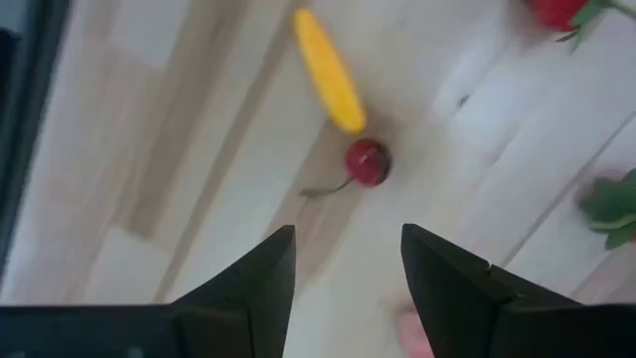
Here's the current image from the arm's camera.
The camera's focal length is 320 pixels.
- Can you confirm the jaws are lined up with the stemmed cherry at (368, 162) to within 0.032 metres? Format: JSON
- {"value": true}
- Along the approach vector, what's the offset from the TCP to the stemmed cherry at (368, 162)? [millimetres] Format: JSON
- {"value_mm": 54}
